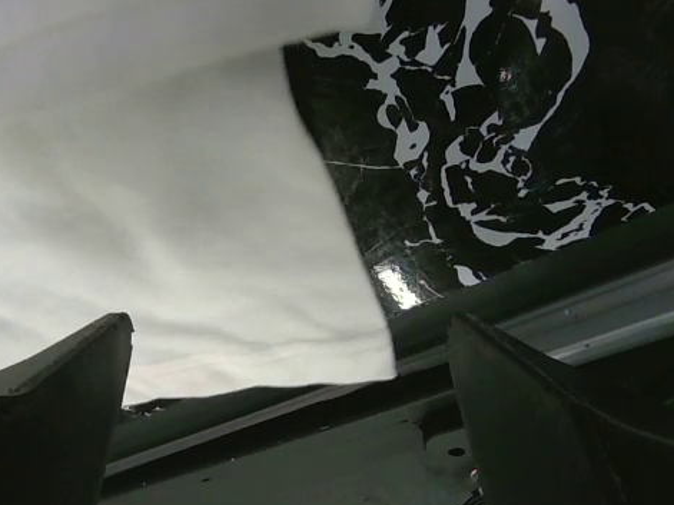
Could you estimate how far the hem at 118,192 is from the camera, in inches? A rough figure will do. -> 6 in
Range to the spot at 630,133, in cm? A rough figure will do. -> 14 cm
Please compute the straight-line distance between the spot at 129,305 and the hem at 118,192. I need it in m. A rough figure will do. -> 0.05 m
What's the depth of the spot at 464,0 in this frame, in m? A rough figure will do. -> 0.12 m
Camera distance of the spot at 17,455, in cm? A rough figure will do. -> 8 cm
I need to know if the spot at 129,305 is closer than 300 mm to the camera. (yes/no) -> yes
